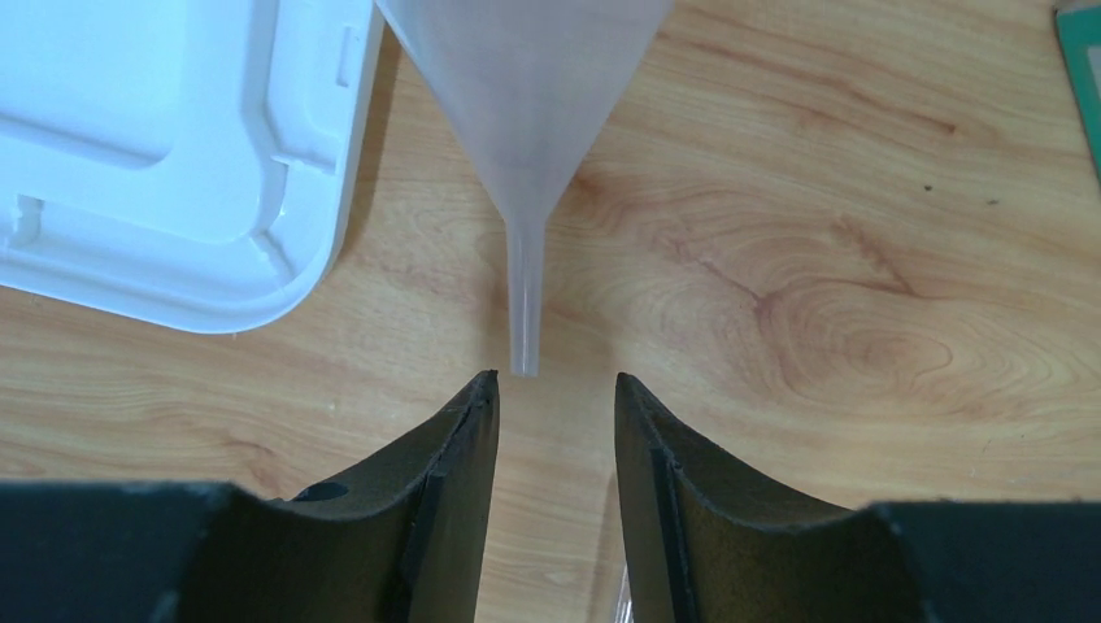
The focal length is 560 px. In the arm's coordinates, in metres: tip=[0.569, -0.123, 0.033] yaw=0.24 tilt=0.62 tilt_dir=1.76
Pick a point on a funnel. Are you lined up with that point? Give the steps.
Funnel: pixel (525, 61)
Spot straight below the gripper: (553, 363)
Error right in the picture ≈ -0.008 m
Error up in the picture ≈ 0.078 m
Picture right, in the arm's axes = (cos(yaw), sin(yaw)) = (cos(0.24), sin(0.24)) = (0.971, 0.238)
Picture up, in the arm's axes = (-sin(yaw), cos(yaw)) = (-0.238, 0.971)
Move = error right · picture right + error up · picture up = -0.008 · (0.971, 0.238) + 0.078 · (-0.238, 0.971) = (-0.026, 0.074) m
Target = tip + move = (0.569, -0.123) + (-0.026, 0.074) = (0.543, -0.049) m
Length of the move = √((-0.026)² + 0.074²) = 0.078 m
Lined up (within 0.02 m)? 0.078 ≥ 0.02, so no
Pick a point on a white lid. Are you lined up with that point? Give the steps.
White lid: pixel (185, 103)
Spot straight below the gripper: (553, 363)
Error right in the picture ≈ -0.085 m
Error up in the picture ≈ 0.068 m
Picture right, in the arm's axes = (cos(yaw), sin(yaw)) = (cos(0.24), sin(0.24)) = (0.971, 0.238)
Picture up, in the arm's axes = (-sin(yaw), cos(yaw)) = (-0.238, 0.971)
Move = error right · picture right + error up · picture up = -0.085 · (0.971, 0.238) + 0.068 · (-0.238, 0.971) = (-0.099, 0.046) m
Target = tip + move = (0.569, -0.123) + (-0.099, 0.046) = (0.470, -0.077) m
Length of the move = √((-0.099)² + 0.046²) = 0.109 m
Lined up (within 0.02 m)? 0.109 ≥ 0.02, so no
